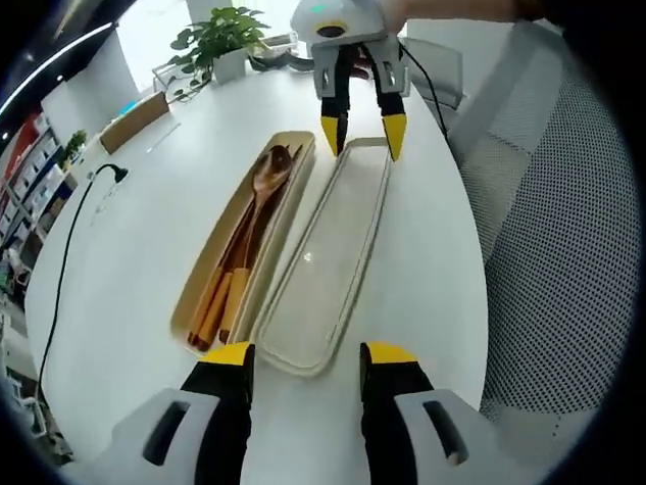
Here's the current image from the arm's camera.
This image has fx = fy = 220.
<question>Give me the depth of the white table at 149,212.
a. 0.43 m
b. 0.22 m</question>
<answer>b</answer>
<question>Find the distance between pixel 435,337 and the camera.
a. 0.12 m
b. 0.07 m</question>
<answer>a</answer>
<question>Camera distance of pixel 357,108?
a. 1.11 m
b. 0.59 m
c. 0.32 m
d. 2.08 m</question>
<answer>c</answer>
